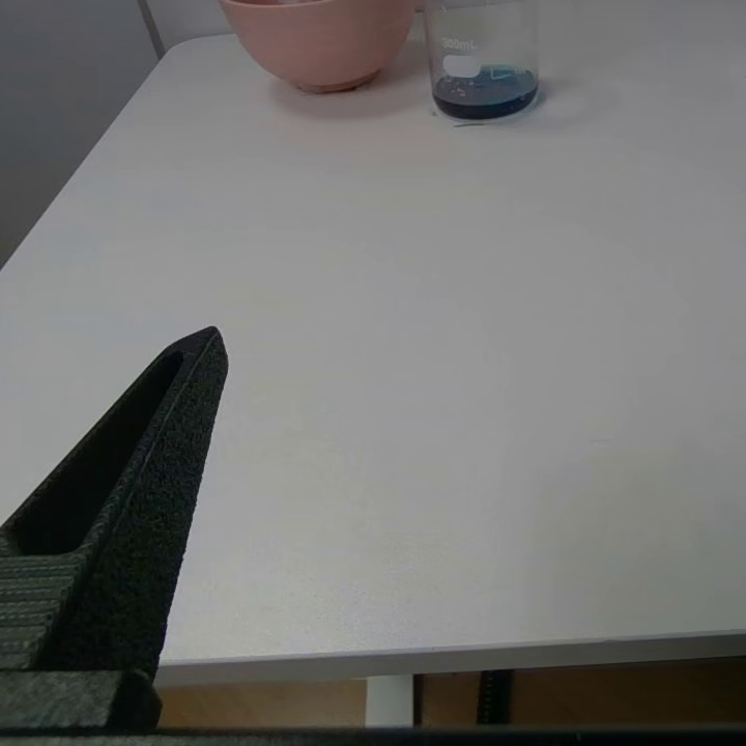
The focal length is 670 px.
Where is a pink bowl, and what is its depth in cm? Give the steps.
Pixel: (321, 42)
Edges: (244, 46), (401, 46)
Span in pixels = 401 - 244 = 157 px
Actual span: about 11.2 cm
Distance from the camera = focal length * actual span / span in pixels = 670 * 11.2 / 157 = 47.8 cm
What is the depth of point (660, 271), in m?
0.32
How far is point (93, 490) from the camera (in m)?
0.08
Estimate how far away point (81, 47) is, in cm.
66.7
